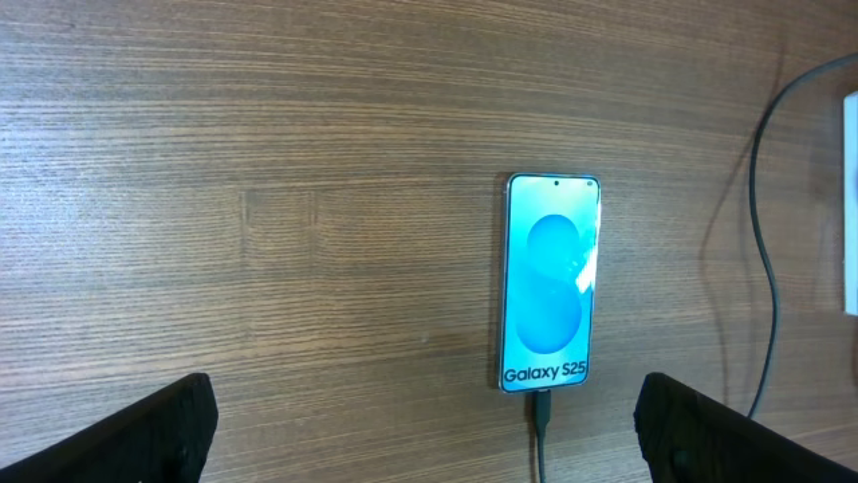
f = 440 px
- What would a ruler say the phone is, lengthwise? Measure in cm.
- Looks like 14.6 centimeters.
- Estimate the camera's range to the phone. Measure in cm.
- Its depth is about 28.7 centimeters.
